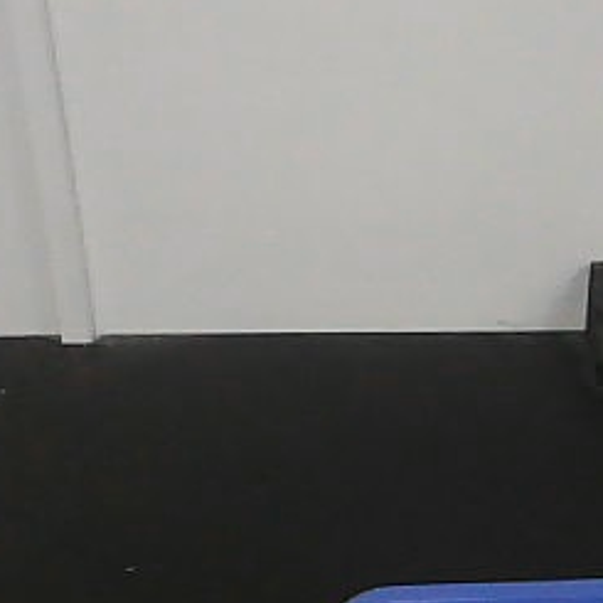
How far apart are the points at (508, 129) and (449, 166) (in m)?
0.06
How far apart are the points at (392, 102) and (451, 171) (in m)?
0.08
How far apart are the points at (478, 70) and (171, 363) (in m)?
0.36
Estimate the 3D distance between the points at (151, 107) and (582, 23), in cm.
34.6
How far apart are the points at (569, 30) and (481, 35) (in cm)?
6.9
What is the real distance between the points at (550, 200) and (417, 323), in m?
0.16
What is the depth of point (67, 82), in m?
0.95
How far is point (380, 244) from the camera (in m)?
1.02
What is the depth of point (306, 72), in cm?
95.1
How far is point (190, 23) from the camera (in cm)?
93.3
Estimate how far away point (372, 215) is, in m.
1.01
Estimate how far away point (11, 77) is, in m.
0.96
